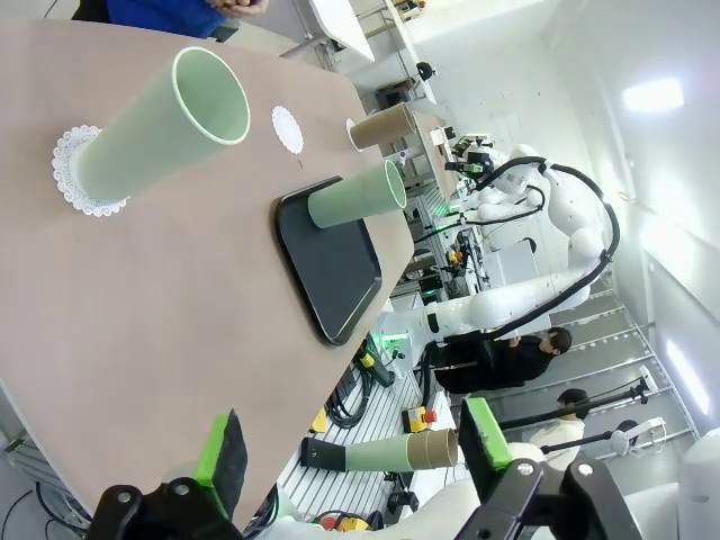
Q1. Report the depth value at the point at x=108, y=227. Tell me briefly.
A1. The distance between the lens and the point at x=108, y=227 is 33.0cm.

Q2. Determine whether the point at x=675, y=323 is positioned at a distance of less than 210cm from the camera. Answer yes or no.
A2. no

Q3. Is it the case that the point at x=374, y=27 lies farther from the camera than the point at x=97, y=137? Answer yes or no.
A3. yes

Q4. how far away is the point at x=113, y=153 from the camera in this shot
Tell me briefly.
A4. The point at x=113, y=153 appears at a camera distance of 28.1cm.

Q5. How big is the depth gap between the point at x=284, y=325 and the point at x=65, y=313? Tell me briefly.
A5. Relative to the camera, the point at x=284, y=325 is deeper than the point at x=65, y=313 by 29.6cm.

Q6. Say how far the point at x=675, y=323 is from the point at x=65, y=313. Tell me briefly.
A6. The distance from the point at x=675, y=323 to the point at x=65, y=313 is 454.2cm.

